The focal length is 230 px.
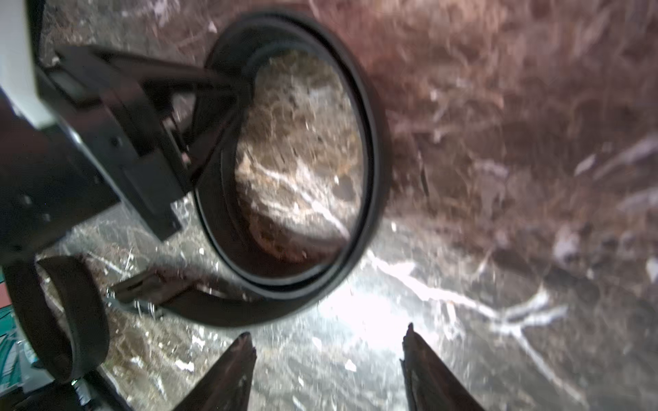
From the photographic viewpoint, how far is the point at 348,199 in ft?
0.50

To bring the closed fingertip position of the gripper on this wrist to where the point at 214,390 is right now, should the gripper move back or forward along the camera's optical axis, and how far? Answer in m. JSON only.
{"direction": "back", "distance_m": 0.032}

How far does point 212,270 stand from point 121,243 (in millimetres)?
153

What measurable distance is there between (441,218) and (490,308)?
53mm

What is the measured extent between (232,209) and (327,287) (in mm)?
101

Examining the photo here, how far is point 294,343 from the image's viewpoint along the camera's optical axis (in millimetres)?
187

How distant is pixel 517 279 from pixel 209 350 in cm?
26.6

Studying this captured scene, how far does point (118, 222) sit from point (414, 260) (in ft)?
1.08

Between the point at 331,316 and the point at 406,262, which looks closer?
the point at 406,262

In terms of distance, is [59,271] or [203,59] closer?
[203,59]

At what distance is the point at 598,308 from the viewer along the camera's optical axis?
10.8 cm

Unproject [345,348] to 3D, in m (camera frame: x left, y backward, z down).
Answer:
(-0.014, -0.169, 0.094)

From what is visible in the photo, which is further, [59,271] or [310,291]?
[59,271]

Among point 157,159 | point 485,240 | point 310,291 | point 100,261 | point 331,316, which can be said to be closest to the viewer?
point 157,159

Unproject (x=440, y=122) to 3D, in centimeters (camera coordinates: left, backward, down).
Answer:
(-6.2, -12.5, -4.4)

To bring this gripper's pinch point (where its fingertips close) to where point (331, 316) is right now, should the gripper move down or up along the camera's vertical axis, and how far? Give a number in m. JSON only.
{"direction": "down", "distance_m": 0.022}

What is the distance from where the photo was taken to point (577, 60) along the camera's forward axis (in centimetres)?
10.1

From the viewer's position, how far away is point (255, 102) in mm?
171

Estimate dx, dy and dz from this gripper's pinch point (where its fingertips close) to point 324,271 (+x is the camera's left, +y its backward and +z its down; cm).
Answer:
(0.1, -5.1, -1.5)

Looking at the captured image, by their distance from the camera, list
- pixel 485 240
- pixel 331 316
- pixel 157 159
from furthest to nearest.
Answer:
pixel 331 316
pixel 485 240
pixel 157 159

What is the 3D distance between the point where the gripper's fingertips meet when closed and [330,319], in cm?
7.8

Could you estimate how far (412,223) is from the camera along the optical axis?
0.14m

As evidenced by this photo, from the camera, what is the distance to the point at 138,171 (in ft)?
0.33

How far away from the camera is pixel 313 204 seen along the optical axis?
16.3 cm

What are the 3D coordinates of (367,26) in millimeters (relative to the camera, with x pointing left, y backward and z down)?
(-24, -133, -99)

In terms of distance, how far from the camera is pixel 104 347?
32.5cm

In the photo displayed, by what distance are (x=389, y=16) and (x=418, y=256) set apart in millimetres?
128
